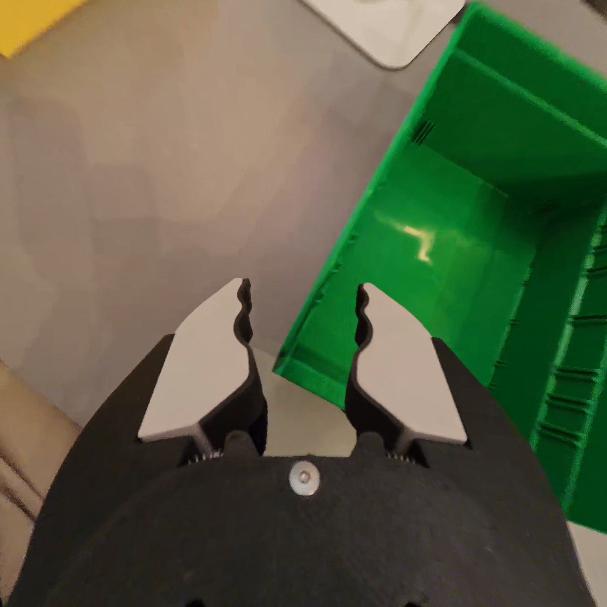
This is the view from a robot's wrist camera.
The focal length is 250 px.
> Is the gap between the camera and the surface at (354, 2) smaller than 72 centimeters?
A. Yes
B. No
A
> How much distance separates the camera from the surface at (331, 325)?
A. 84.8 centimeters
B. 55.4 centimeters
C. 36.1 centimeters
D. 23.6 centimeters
D
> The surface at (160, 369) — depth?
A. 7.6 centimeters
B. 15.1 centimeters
A
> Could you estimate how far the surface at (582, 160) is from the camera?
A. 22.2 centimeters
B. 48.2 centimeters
A
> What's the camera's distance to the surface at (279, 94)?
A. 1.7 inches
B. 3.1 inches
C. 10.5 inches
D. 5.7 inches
C
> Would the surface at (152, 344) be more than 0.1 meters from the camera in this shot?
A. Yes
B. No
A
